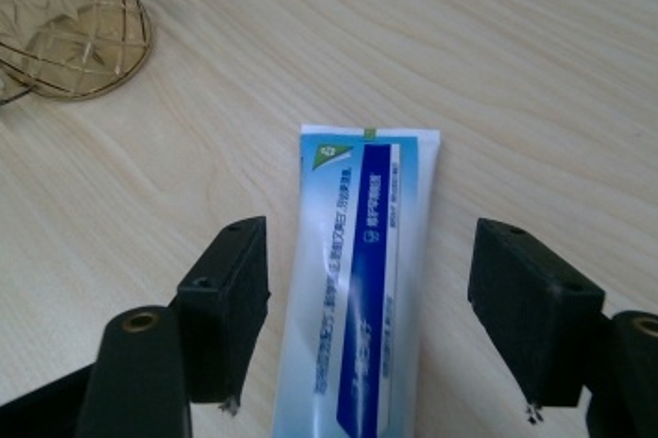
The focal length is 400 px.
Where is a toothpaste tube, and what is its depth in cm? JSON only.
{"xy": [348, 368], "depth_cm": 12.0}
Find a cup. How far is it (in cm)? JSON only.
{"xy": [65, 43], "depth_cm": 16.8}
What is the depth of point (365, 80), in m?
0.190
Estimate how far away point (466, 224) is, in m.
0.157
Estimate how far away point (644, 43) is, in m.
0.192
